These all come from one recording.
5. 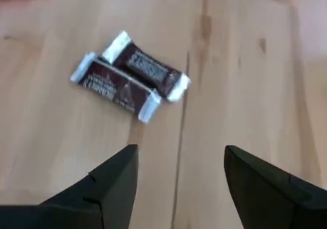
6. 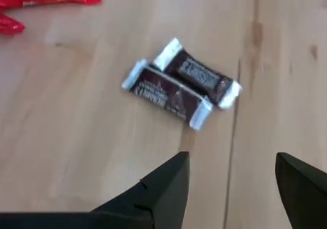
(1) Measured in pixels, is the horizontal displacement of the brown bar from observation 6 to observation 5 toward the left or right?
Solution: left
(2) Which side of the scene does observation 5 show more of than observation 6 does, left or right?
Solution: right
